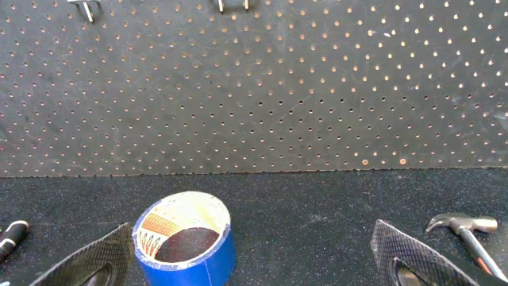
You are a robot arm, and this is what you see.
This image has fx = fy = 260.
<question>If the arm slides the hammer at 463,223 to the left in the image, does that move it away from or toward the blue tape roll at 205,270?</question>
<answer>Toward</answer>
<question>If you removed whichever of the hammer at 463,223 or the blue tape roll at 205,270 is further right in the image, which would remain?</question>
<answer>The blue tape roll</answer>
